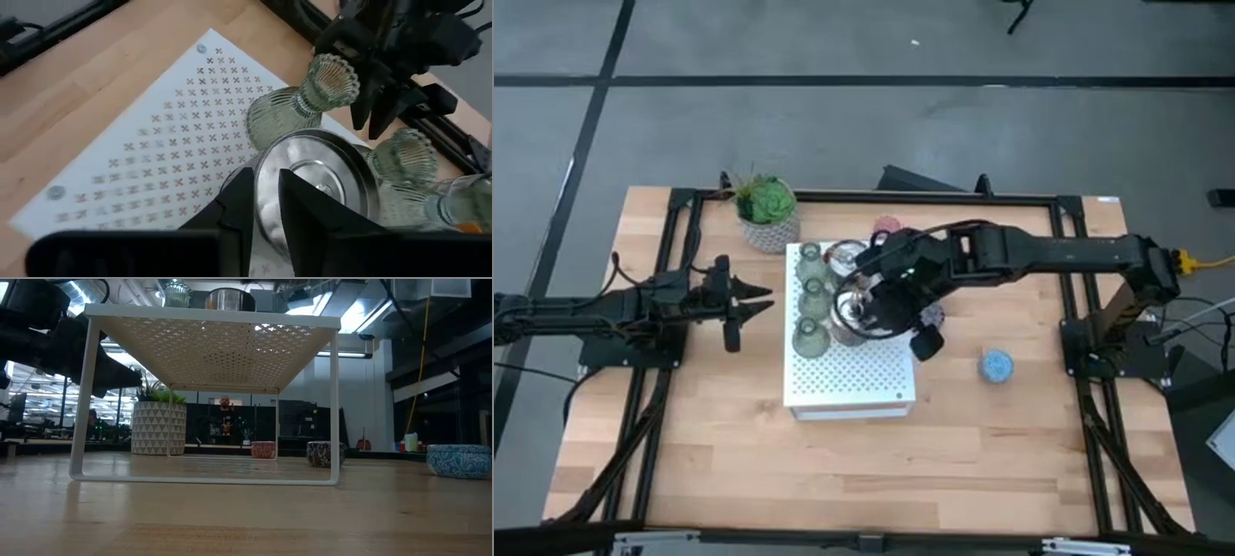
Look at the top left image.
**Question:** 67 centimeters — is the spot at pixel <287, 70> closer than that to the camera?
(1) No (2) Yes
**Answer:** 2

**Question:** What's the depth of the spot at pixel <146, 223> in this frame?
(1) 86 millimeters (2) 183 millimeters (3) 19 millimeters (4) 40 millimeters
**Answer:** 2

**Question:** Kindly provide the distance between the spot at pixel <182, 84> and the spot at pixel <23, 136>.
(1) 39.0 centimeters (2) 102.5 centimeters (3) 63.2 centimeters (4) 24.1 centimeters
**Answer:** 4

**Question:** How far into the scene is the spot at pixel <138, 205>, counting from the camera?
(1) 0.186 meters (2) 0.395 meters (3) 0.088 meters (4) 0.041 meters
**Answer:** 1

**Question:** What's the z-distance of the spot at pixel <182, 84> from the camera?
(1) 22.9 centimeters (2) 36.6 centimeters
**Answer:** 1

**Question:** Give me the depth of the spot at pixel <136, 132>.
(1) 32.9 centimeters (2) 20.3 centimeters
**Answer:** 2

